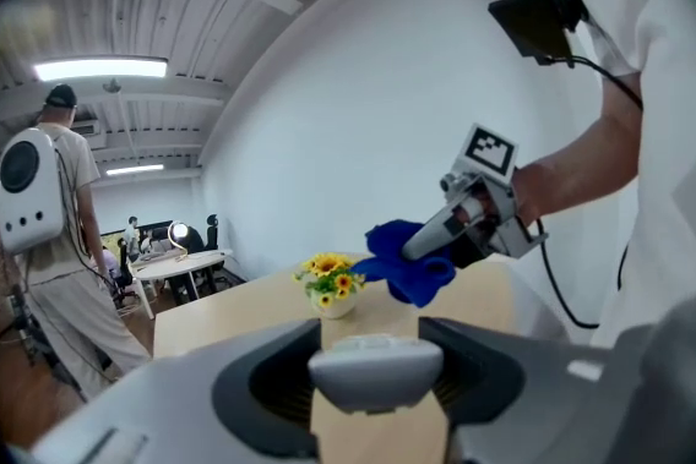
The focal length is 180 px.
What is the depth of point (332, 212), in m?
1.15
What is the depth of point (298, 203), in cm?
134.6
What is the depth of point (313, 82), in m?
1.04
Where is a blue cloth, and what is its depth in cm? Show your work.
Pixel: (412, 282)
Edge pixels: (366, 236), (446, 283)
Size in pixels = sqrt((446 - 366)**2 + (283 - 236)**2) = 93 px
Physical size ~ 10.3 cm
Distance from the camera = focal length * physical size / size in pixels = 180 * 10.3 / 93 = 19.9 cm
